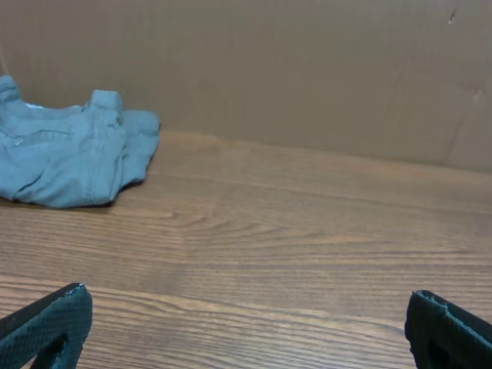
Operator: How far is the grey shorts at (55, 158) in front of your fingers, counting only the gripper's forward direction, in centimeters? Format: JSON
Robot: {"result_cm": 31.0}
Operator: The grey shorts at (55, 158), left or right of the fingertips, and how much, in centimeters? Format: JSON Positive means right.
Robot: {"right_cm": -24.1}
